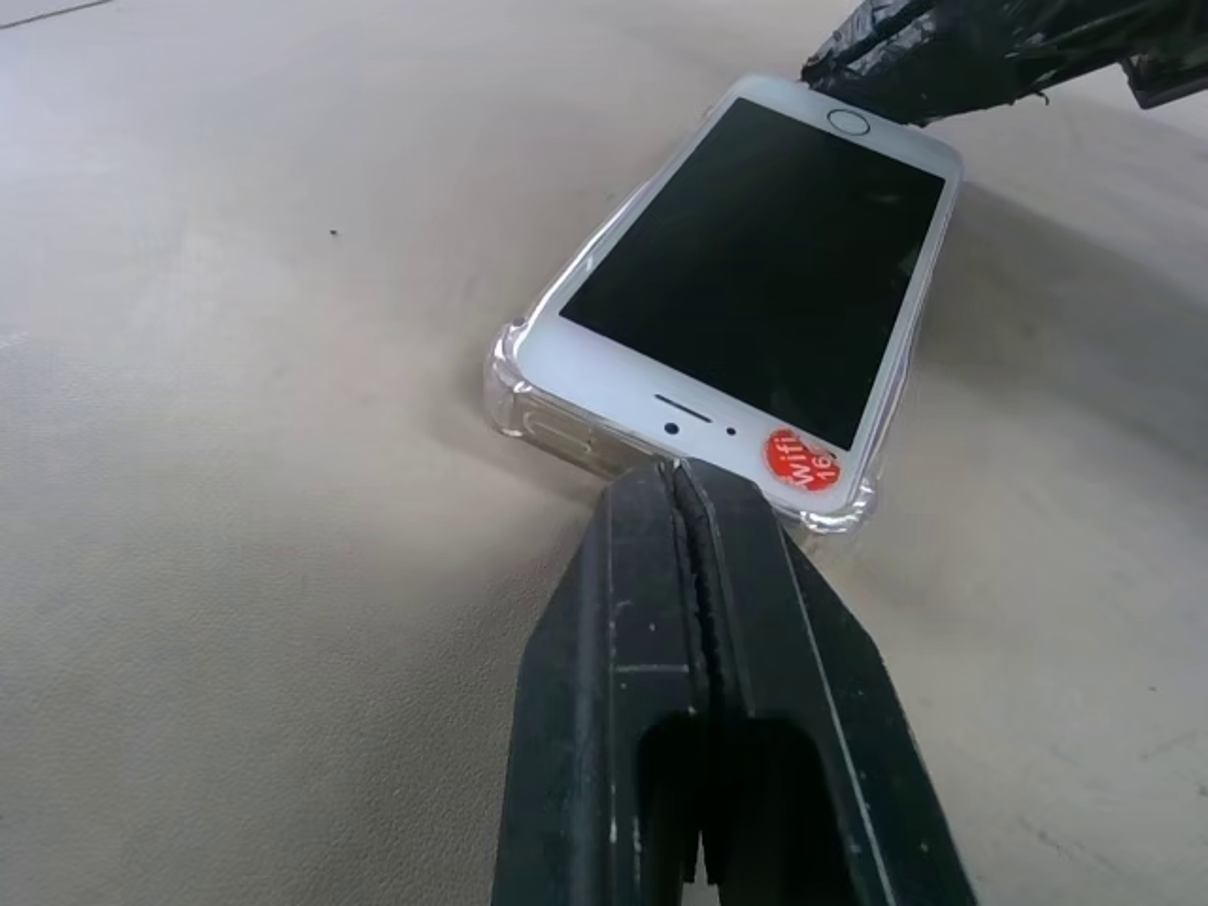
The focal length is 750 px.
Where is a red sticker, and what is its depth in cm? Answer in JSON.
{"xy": [799, 457], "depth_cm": 10.8}
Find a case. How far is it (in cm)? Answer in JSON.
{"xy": [520, 406], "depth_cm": 10.6}
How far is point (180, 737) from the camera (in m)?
0.081
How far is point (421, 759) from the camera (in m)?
0.082
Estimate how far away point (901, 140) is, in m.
0.168
